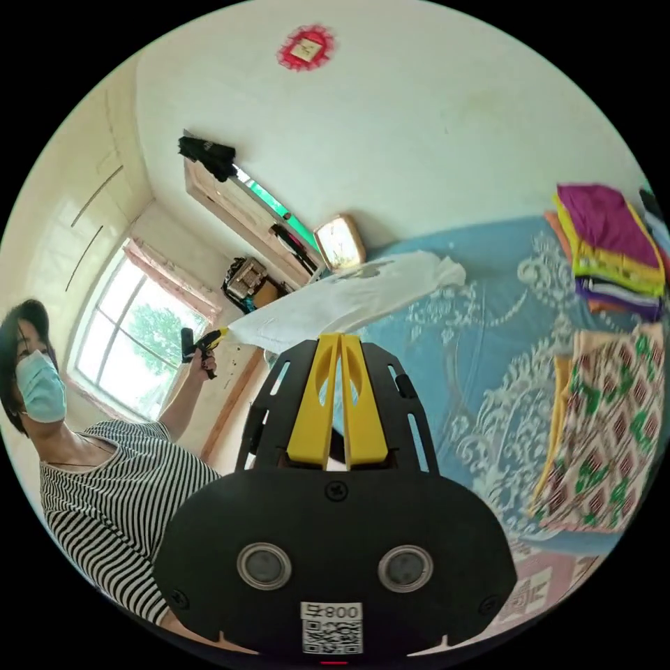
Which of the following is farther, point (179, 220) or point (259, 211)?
point (179, 220)

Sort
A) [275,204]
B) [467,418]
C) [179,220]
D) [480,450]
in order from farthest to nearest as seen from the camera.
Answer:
1. [179,220]
2. [275,204]
3. [467,418]
4. [480,450]

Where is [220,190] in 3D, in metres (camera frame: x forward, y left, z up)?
(1.304, 1.088, 1.389)

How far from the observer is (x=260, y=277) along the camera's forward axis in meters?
2.435

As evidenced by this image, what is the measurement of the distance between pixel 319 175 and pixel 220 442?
4.081 meters

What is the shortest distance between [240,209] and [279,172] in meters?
0.791

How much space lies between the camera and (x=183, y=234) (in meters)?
2.351

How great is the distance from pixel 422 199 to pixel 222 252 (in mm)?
3190

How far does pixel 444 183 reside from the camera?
59.9 centimetres

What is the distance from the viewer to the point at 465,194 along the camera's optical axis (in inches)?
23.08

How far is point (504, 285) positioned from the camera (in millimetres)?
459

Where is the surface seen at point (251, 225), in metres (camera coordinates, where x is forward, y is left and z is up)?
(1.700, 0.889, 1.188)

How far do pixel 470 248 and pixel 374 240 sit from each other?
0.662 metres

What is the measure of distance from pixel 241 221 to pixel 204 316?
173.4cm

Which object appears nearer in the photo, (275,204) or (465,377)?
(465,377)

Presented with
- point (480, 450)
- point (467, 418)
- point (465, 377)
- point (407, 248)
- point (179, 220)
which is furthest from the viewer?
point (179, 220)

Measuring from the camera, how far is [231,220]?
1.862m

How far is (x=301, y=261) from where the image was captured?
5.069ft

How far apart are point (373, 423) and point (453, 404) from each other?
1.507 feet

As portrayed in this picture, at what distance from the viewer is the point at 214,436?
3.110 metres

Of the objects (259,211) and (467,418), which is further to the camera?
(259,211)

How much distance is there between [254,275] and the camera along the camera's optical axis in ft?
7.829

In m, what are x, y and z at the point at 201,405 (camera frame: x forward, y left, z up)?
(2.954, 2.504, -1.197)
